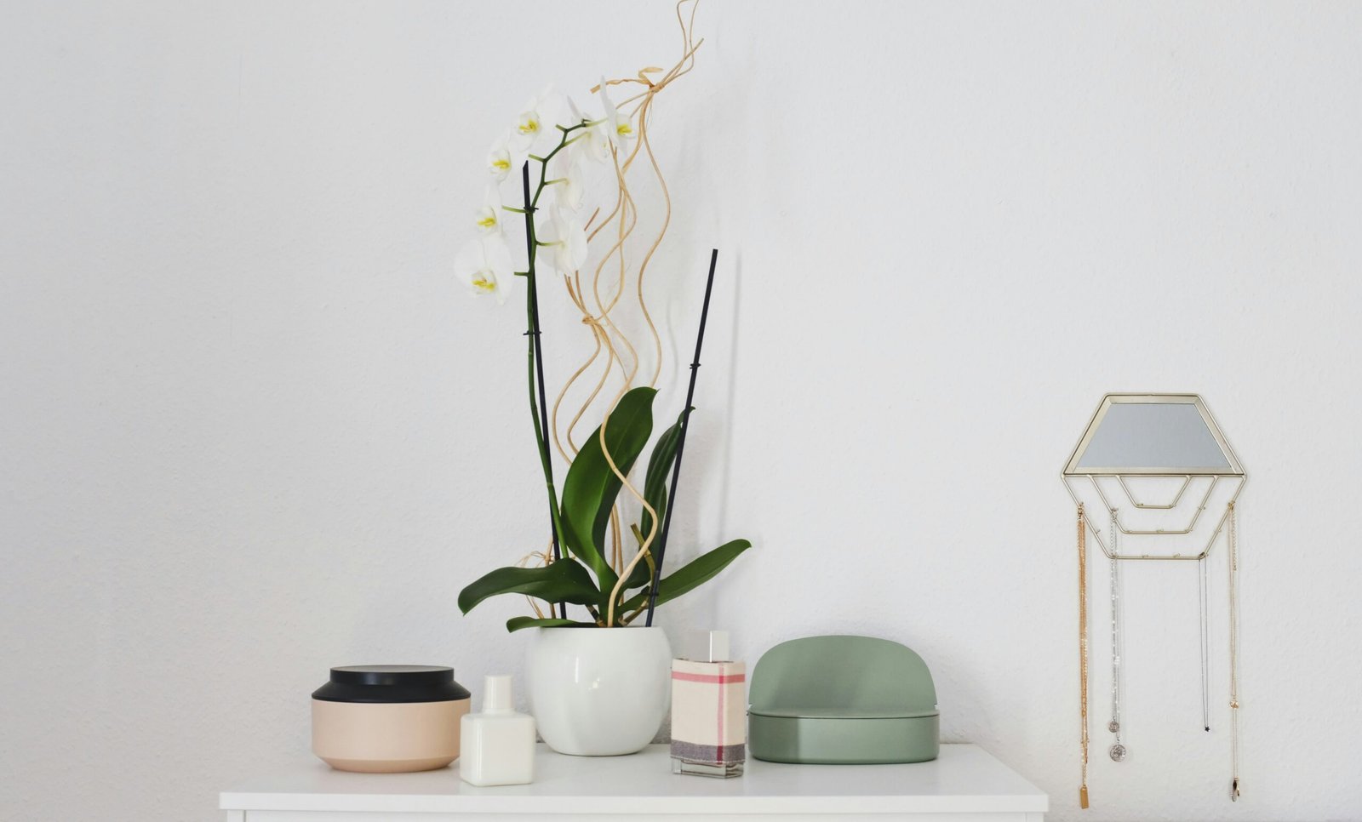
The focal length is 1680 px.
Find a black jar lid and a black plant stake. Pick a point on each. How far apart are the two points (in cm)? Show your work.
Black jar lid: at (392, 685), depth: about 147.3 cm
Black plant stake: at (537, 340), depth: about 159.0 cm
Offset in the image plane: about 32.9 cm
Depth offset = 159.0 - 147.3 = 11.7 cm
Straight-line distance = sqrt(offset in the image plane^2 + depth offset^2) = sqrt(32.9^2 + 11.7^2) = 34.9 cm
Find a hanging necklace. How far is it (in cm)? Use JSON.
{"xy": [1084, 652], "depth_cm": 166.6}
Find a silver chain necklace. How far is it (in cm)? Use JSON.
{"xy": [1116, 649], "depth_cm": 167.2}
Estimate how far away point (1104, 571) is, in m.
1.679
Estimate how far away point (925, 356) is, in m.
1.701
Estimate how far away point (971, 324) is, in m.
1.704
